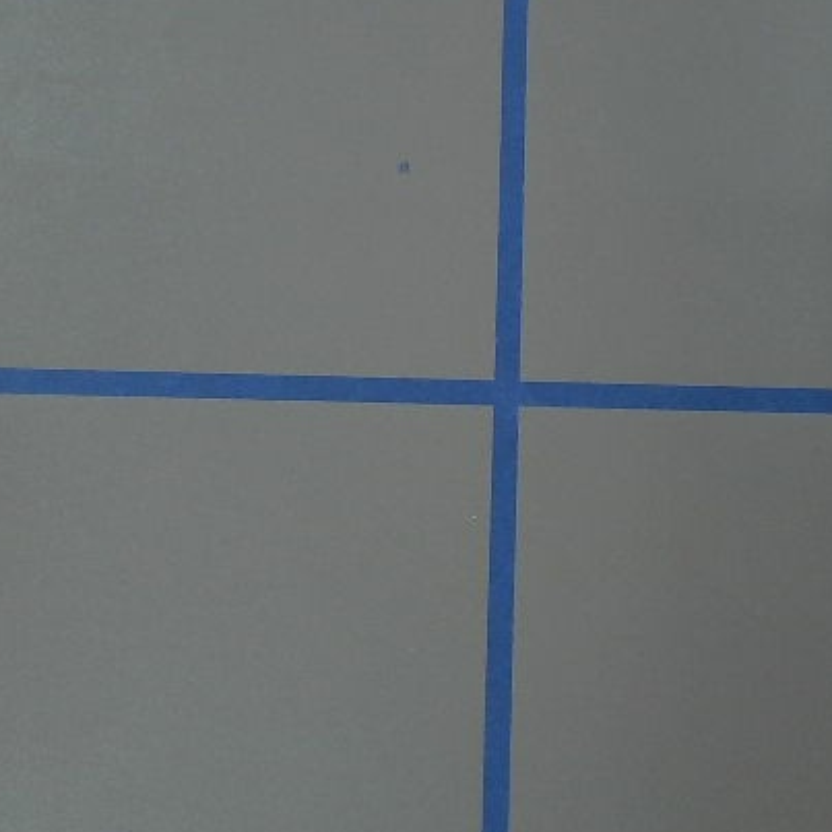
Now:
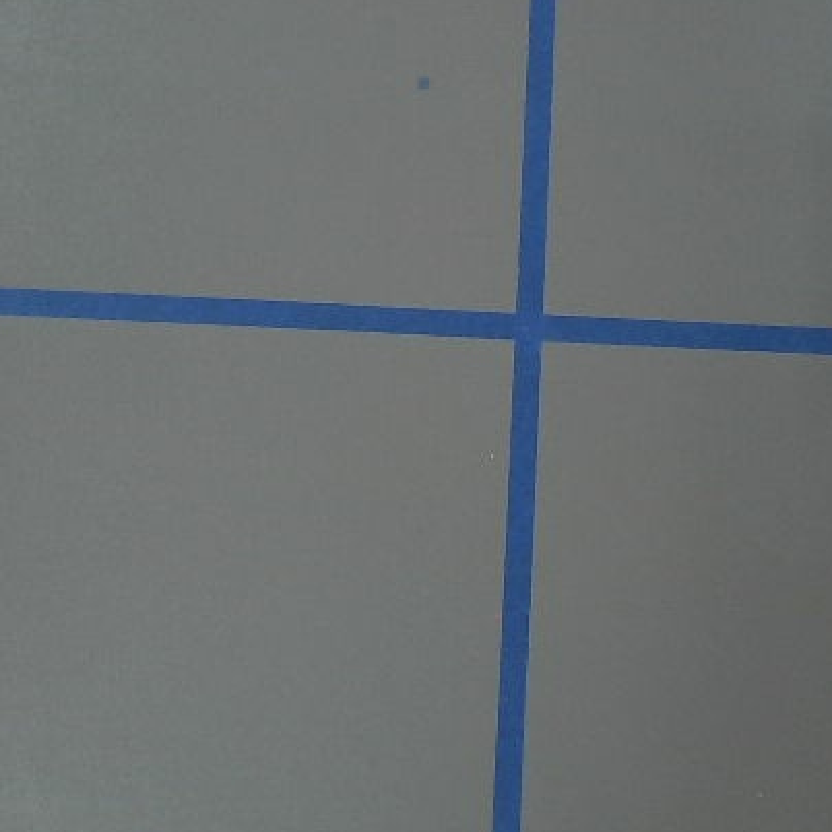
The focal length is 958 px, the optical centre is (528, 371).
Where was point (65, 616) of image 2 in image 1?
[69, 679]
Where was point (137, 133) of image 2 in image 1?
[136, 220]
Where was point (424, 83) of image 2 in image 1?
[404, 167]
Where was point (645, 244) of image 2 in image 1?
[615, 313]
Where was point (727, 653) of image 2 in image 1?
[704, 702]
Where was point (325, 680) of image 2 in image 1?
[318, 736]
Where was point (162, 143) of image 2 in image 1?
[160, 229]
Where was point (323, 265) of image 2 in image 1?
[311, 339]
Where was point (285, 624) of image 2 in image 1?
[280, 683]
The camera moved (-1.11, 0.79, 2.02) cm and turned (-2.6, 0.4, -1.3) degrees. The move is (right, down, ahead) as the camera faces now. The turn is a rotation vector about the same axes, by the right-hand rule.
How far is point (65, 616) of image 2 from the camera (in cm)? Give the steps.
In image 1: (69, 679)
Lens distortion: small
With the camera's turn undone = (69, 679) rotated by (2.6, -0.4, 1.3) degrees = (61, 622)
Disparity in y = 622 - 616 = 6 px, too small to triangulate
Depth by eye: about 34.4 cm
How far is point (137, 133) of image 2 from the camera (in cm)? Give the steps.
In image 1: (136, 220)
Lens distortion: small
With the camera's turn undone = (136, 220) rotated by (2.6, -0.4, 1.3) degrees = (129, 166)
Disparity in y = 166 - 133 = 33 px
Pixels from centre = 166 - 371 = -205 px
Depth = (focal length * move down - pixels from centre * move ahead) / disparity = (958 * 0.79 - (-205) * 2.02) / 33 = (756.82 - (-414.1)) / 33 = 1170.92 / 33 = 35.5 cm
